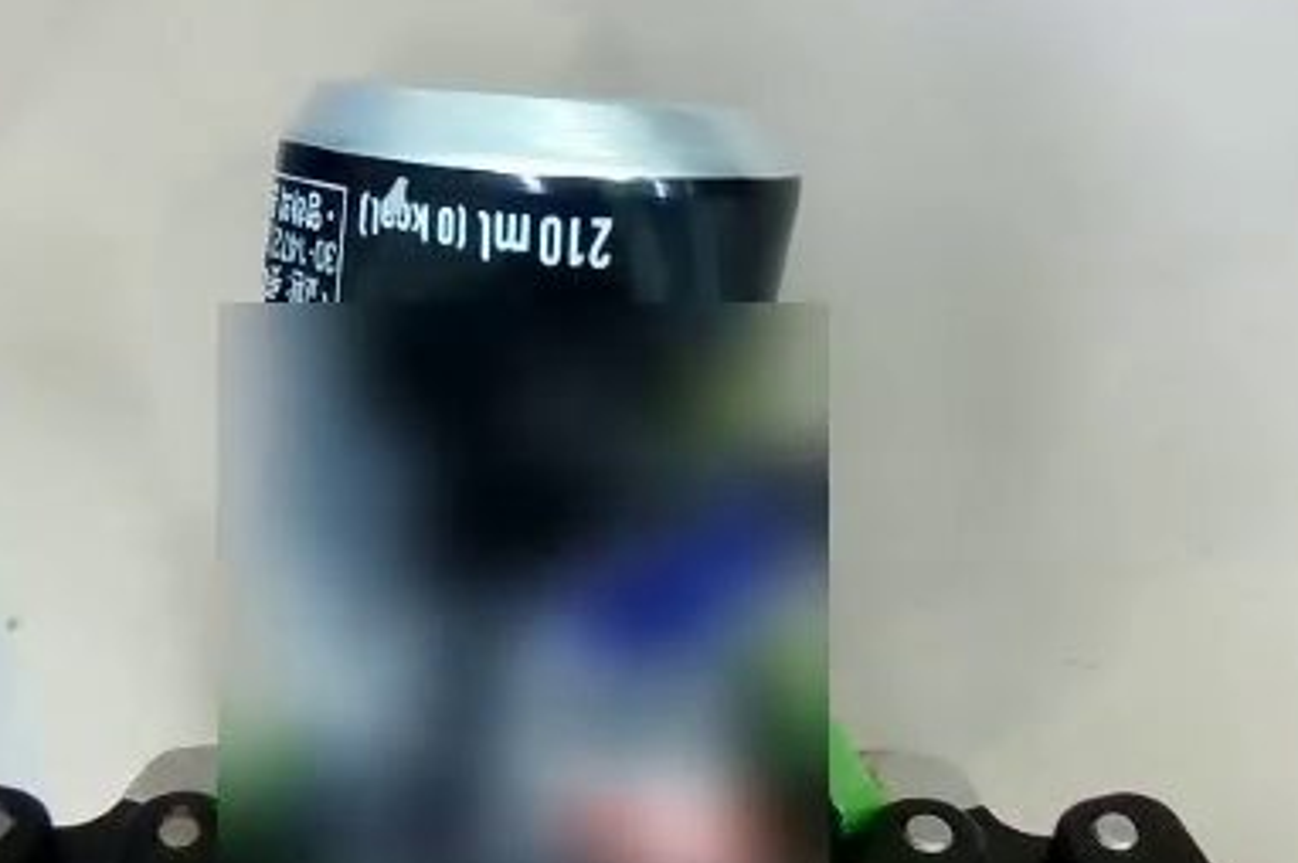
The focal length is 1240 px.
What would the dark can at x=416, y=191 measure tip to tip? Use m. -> About 0.048 m
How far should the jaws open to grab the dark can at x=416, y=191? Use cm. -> About 1.8 cm
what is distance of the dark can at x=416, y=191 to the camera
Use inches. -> About 4.1 in
